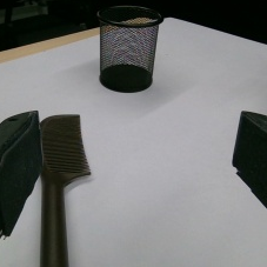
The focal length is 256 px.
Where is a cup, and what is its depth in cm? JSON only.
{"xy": [128, 48], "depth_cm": 33.3}
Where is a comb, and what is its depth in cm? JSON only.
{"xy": [60, 161], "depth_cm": 25.3}
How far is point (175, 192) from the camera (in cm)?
23.7
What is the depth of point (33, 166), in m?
0.092
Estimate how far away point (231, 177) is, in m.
0.255
